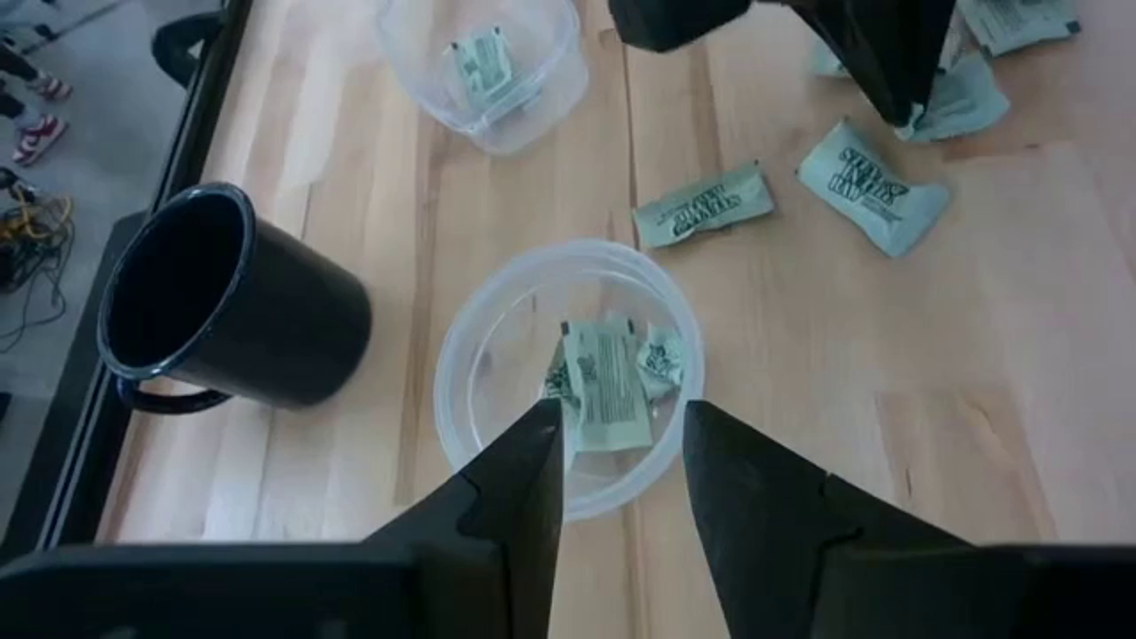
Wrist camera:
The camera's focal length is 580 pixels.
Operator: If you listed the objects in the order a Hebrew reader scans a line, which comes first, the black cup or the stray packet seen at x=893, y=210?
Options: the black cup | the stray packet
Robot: the stray packet
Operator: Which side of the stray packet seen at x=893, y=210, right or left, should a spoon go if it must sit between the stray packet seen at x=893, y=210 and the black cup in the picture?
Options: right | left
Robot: left
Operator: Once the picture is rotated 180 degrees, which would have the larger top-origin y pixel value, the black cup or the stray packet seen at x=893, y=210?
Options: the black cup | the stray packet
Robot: the stray packet
